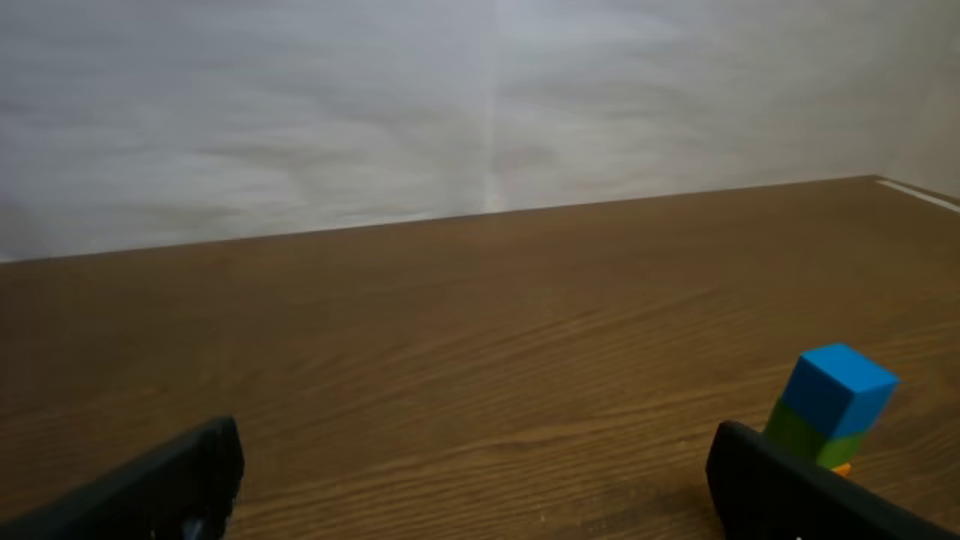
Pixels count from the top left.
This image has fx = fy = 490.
The gap between the jaw tips and the glossy blue cube is about 18.7 cm.
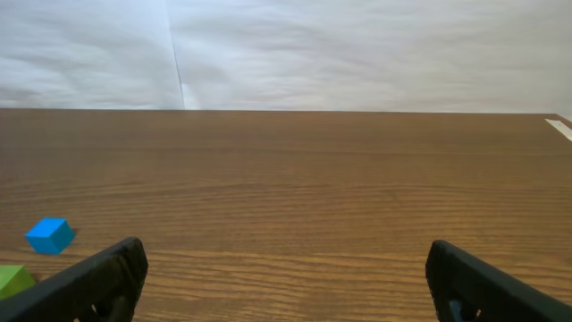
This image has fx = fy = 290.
The gap between the jaw tips and the green cube at (16, 280) is about 29.6 cm.
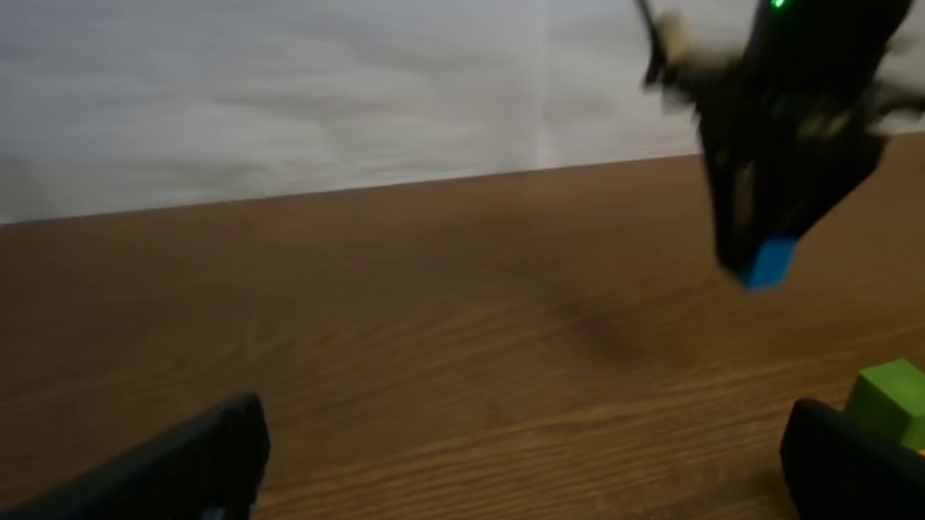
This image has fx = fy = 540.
The gap between the jaw tips and the green cube is about 18.8 cm.
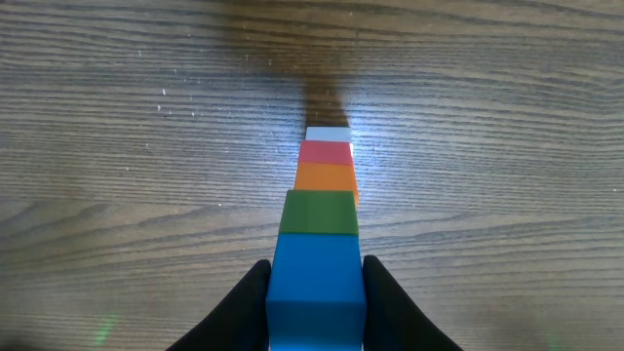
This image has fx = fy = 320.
The gap between the jaw tips and the blue cube at (315, 295) is about 2.3 cm.
